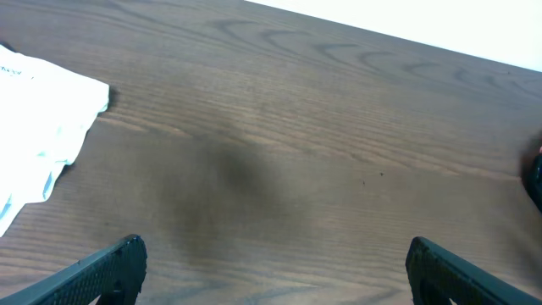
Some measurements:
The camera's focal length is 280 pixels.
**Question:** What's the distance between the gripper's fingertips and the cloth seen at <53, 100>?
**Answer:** 35.9 centimetres.

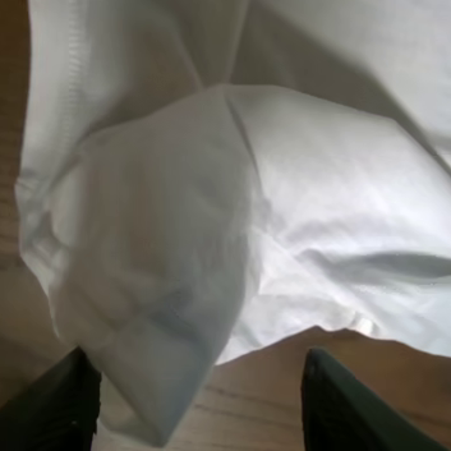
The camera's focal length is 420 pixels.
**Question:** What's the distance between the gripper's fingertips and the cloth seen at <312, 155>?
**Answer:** 13.2 centimetres.

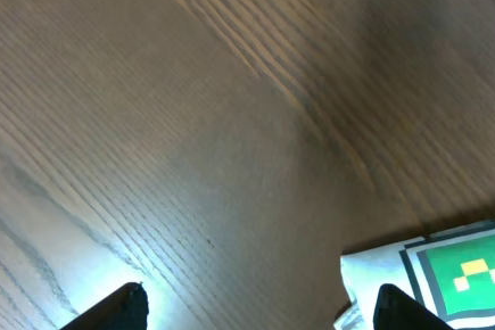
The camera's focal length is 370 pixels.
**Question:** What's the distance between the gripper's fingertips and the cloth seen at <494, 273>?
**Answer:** 25.4 centimetres.

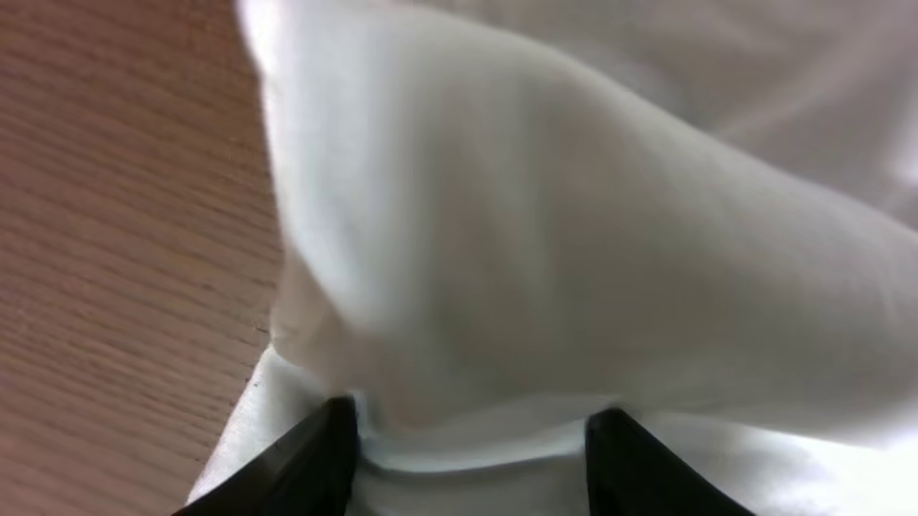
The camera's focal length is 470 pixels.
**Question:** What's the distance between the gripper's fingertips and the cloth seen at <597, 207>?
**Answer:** 5.2 centimetres.

